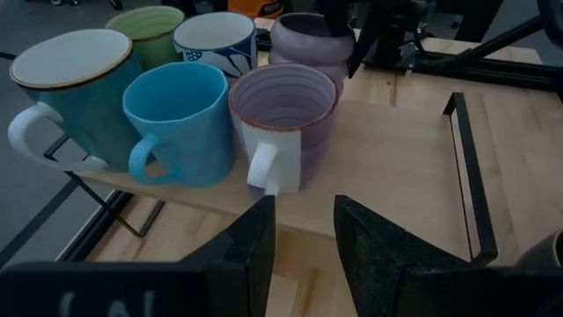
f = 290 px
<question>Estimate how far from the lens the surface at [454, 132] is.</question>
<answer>34.1 cm</answer>
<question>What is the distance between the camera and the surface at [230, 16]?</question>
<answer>30.5 cm</answer>
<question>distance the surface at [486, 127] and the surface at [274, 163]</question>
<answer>52.1 cm</answer>
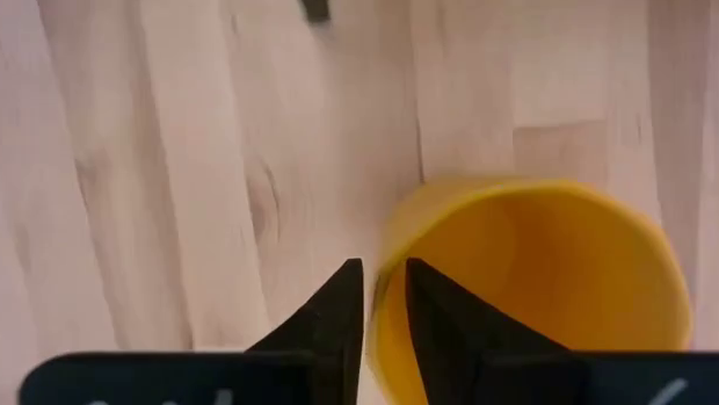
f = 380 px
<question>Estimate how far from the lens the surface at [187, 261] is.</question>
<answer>20.2 cm</answer>
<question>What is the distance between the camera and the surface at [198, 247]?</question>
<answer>20.1 cm</answer>
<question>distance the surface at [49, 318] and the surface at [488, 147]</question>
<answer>26.0 cm</answer>
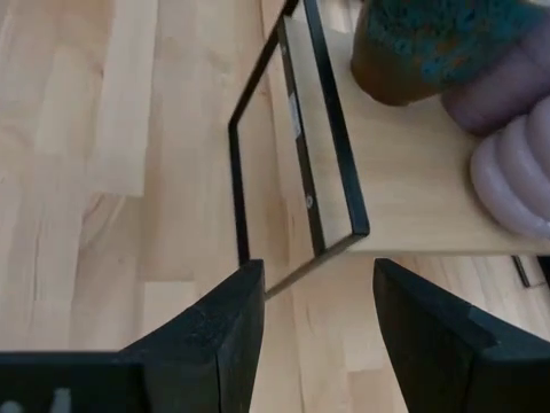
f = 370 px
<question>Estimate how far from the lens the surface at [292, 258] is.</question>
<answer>37.0 cm</answer>
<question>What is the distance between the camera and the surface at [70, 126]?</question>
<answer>34.5 cm</answer>
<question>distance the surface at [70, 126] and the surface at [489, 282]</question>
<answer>50.2 cm</answer>
